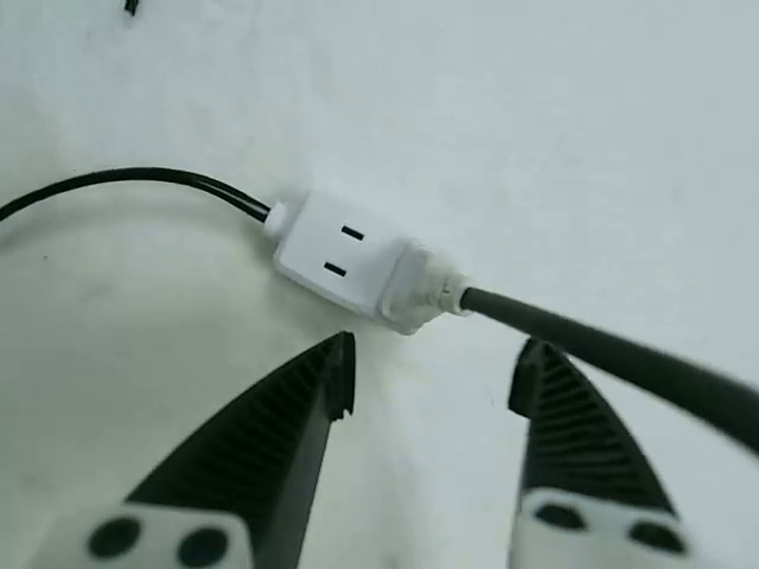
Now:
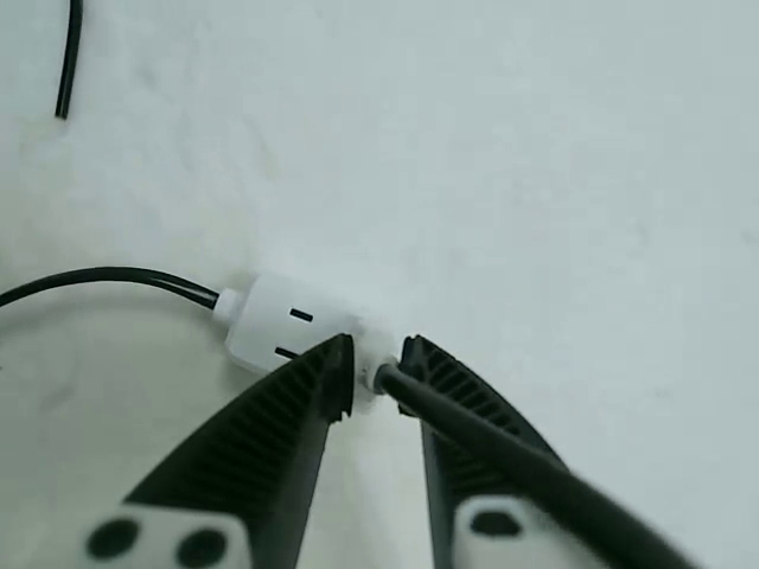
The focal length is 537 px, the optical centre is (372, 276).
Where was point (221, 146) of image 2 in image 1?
[284, 60]
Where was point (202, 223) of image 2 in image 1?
[258, 134]
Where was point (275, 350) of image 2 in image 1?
[325, 265]
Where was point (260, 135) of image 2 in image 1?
[324, 53]
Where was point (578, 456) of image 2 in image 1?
hidden
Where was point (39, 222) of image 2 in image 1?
[95, 116]
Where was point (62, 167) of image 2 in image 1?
[123, 64]
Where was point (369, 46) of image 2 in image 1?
out of view
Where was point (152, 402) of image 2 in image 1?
[193, 306]
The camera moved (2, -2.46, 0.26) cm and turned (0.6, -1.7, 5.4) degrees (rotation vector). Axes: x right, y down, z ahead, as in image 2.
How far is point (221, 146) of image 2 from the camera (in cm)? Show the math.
Match in image 1: (284, 60)
Lens distortion: small
With the camera's turn undone = (284, 60) rotated by (-0.6, 1.7, -5.4) degrees = (281, 76)
Disparity in y = 76 - 146 = -70 px
Pixels from centre = 76 - 276 = -200 px
Depth = (focal length × move down - pixels from centre × move ahead) / disparity = (537 × (-2.46) - (-200) × 0.26) / (-70) = (-1321.02 - (-52)) / (-70) = -1269.02 / (-70) = 18.1 cm
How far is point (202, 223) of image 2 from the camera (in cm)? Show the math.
Match in image 1: (258, 134)
Lens distortion: small
With the camera's turn undone = (258, 134) rotated by (-0.6, 1.7, -5.4) degrees = (262, 151)
Disparity in y = 151 - 223 = -72 px
Pixels from centre = 151 - 276 = -125 px
Depth = (focal length × move down - pixels from centre × move ahead) / disparity = (537 × (-2.46) - (-125) × 0.26) / (-72) = (-1321.02 - (-32.5)) / (-72) = -1288.52 / (-72) = 17.9 cm
